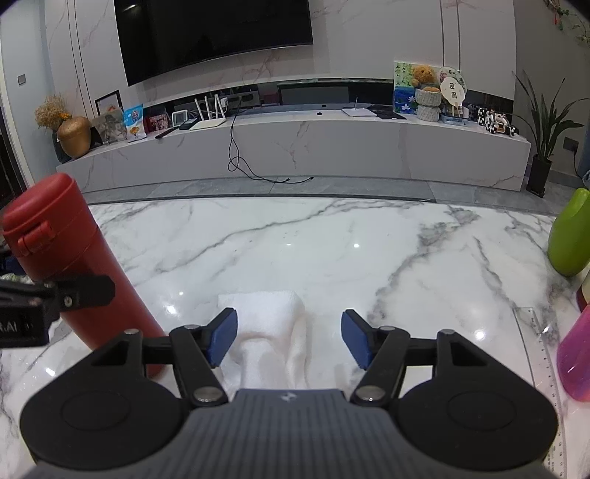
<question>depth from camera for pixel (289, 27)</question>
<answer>101.3 centimeters</answer>
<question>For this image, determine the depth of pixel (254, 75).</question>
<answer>127.8 centimeters</answer>
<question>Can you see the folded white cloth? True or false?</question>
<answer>True</answer>
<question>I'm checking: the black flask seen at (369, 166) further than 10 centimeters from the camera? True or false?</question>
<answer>Not visible</answer>
